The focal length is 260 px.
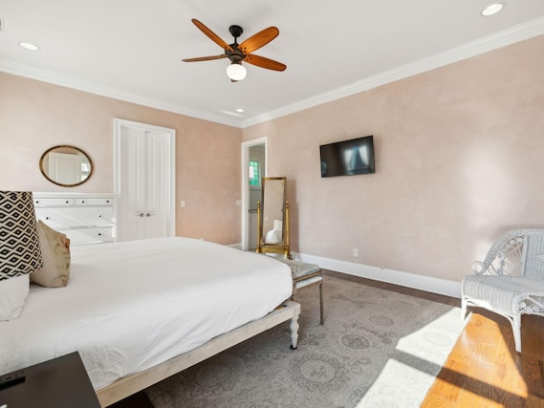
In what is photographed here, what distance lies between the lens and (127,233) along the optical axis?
431 cm

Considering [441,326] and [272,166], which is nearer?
[441,326]

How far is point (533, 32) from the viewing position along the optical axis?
240 cm

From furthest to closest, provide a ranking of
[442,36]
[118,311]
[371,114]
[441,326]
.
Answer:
1. [371,114]
2. [442,36]
3. [441,326]
4. [118,311]

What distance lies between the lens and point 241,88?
3919 mm

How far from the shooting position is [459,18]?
7.70 feet

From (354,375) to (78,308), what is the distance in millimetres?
1583

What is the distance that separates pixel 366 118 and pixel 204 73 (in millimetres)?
2274

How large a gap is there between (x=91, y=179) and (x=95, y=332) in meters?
3.44

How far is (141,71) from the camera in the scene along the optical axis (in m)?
3.45

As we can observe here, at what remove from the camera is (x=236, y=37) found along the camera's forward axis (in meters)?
2.65

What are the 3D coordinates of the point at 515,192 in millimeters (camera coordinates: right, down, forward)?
(2405, -111, 2497)

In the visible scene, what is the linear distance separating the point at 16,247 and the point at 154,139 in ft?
13.2

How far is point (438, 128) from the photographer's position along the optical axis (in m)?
3.00

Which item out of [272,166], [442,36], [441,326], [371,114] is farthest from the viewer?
[272,166]

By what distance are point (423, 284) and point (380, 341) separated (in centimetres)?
149

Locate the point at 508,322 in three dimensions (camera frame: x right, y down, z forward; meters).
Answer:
(2.09, 1.05, 2.24)

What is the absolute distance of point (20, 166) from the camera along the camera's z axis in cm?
342

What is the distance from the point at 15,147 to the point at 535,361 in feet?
18.0

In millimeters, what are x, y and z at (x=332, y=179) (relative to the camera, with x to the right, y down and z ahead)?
(953, -388, 4112)

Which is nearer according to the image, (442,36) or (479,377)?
(479,377)

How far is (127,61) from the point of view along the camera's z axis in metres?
3.22

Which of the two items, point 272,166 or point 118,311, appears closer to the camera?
point 118,311
